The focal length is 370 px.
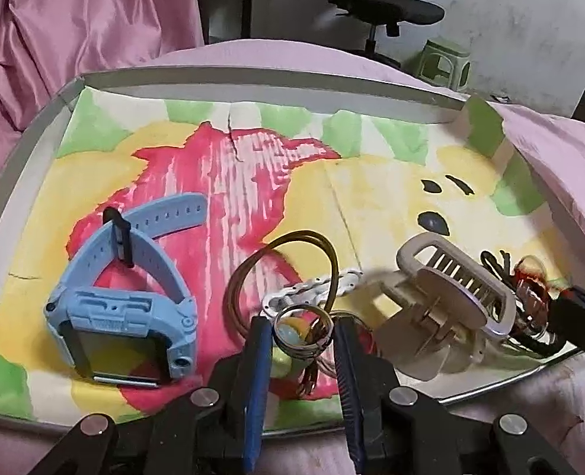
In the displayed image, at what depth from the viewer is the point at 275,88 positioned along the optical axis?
0.276 metres

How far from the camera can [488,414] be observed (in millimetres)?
134

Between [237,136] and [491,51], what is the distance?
2249mm

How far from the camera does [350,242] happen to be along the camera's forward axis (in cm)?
19.4

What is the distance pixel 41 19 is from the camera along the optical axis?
18.25 inches

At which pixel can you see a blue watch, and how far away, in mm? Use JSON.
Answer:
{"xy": [124, 315], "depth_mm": 100}

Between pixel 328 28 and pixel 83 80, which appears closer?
pixel 83 80

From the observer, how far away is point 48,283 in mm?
146

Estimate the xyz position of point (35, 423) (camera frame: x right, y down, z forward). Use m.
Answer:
(-0.096, 0.069, 0.097)

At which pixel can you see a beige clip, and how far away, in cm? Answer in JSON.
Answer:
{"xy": [450, 297], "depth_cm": 12.8}

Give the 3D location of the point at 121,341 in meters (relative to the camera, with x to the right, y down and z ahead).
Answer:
(-0.054, 0.033, 0.103)

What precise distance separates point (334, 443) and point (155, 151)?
0.197 metres

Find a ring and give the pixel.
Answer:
(299, 333)

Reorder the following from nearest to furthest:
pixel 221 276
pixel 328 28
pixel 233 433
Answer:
pixel 233 433 < pixel 221 276 < pixel 328 28

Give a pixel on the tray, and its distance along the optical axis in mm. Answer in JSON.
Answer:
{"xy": [12, 191], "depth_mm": 153}

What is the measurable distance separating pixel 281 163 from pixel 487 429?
0.194 m

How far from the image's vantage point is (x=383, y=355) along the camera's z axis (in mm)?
149

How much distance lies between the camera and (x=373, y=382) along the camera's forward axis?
8.5 centimetres

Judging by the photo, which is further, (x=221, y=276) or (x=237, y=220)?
(x=237, y=220)

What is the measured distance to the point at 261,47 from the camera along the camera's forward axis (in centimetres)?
44.3

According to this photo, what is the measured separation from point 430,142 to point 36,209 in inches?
11.76
